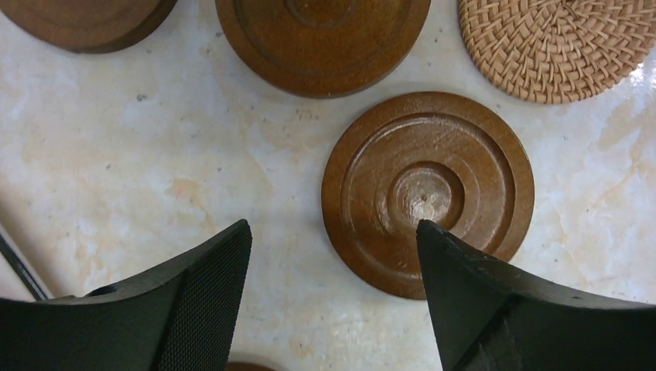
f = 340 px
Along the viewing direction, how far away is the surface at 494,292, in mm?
~79mm

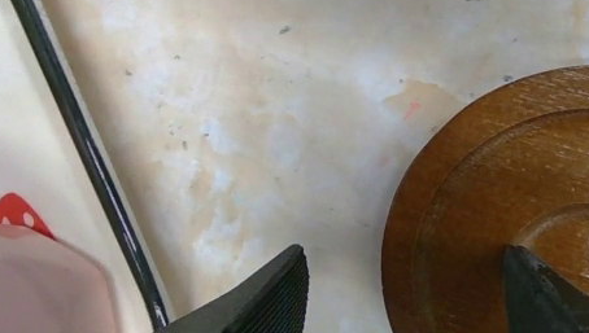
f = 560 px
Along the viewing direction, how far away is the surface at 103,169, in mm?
~177mm

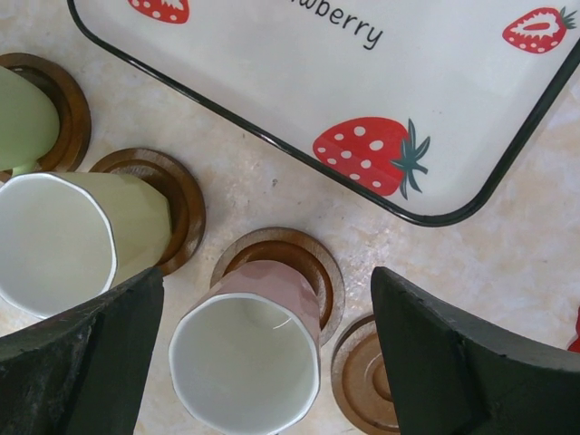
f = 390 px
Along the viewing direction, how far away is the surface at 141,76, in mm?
~312mm

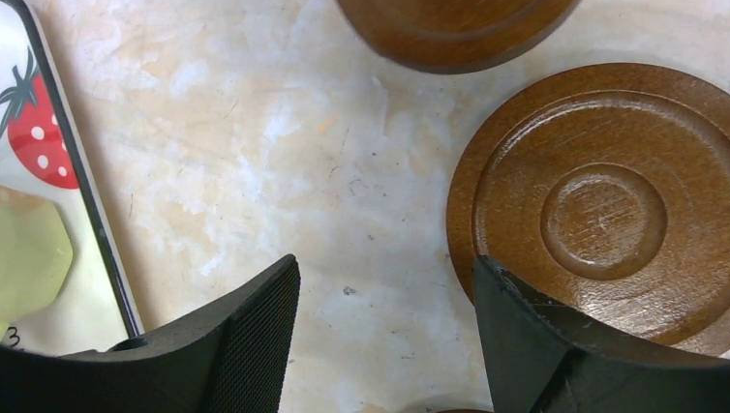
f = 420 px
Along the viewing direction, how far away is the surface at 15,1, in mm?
~231mm

